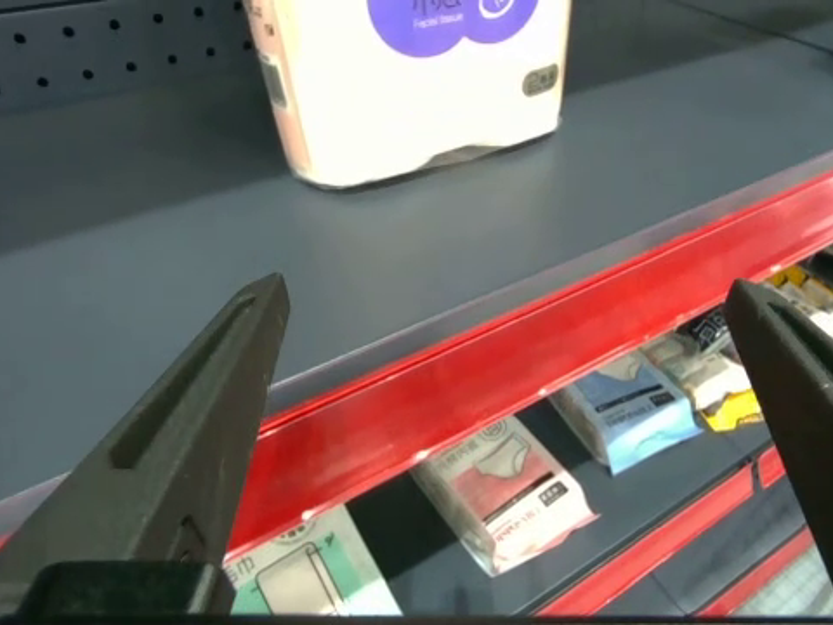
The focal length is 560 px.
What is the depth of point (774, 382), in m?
0.104
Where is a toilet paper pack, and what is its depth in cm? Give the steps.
Pixel: (505, 495)
Endpoints: (453, 528), (554, 459)
Size in the image = sqrt((554 - 453)^2 + (528 - 459)^2) = 122 px
Physical size ≈ 13.2 cm
Distance from the camera = focal length * physical size / size in the image = 560 * 13.2 / 122 = 60.6 cm
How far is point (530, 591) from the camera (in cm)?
55.8
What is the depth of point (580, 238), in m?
0.259
